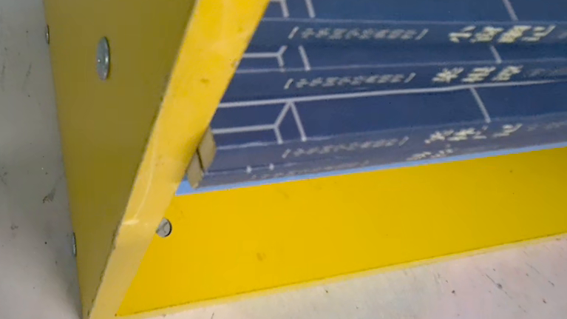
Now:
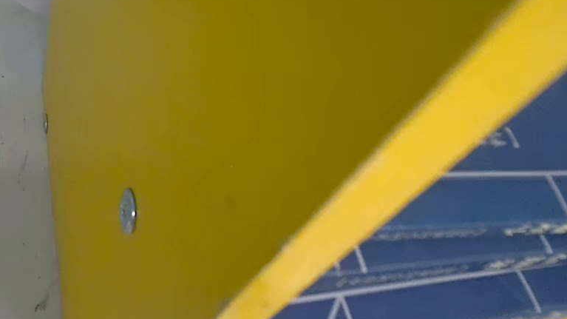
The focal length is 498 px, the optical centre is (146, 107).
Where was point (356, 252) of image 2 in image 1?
[298, 46]
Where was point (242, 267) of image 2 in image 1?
[172, 34]
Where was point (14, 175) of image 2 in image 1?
[19, 83]
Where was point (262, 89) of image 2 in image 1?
out of view
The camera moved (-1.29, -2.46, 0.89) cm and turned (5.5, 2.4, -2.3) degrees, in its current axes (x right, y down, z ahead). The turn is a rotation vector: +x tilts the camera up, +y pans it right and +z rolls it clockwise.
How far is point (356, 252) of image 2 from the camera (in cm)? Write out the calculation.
In image 1: (298, 46)
Lens distortion: small, but non-square pixels can throw off triangulation
Estimated depth ≈ 9.3 cm
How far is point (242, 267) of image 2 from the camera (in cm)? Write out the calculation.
In image 1: (172, 34)
Lens distortion: small, but non-square pixels can throw off triangulation
Estimated depth ≈ 7.2 cm
